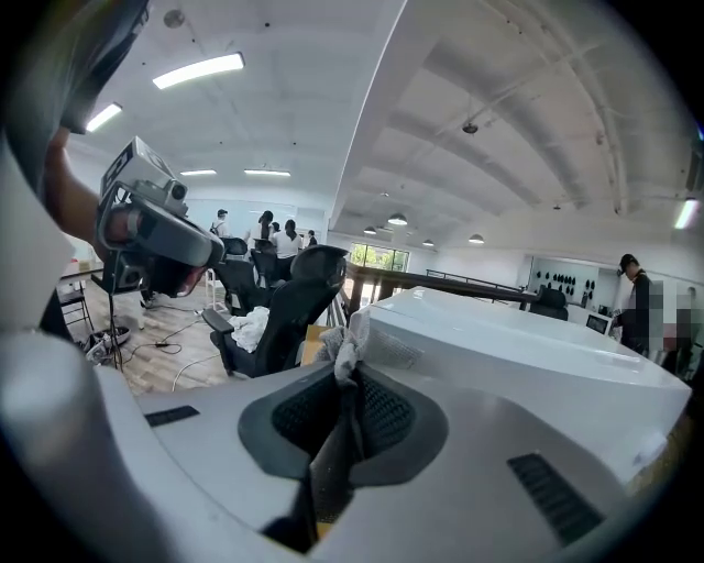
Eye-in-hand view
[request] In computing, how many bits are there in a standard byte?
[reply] Eight bits
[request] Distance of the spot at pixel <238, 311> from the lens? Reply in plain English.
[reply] The depth is 1498 millimetres.
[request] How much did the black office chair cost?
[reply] I can't tell the chair's price from the photo.
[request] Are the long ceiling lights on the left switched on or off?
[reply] They are switched on.
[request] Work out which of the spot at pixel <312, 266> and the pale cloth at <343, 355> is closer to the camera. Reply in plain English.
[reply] The pale cloth at <343, 355> sits closer.
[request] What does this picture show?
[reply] A fisheye view from a gripper holding a piece of grey cloth beside a white surface, in a large room with black office chairs, a hand holding a device on the left, and several people in the background.
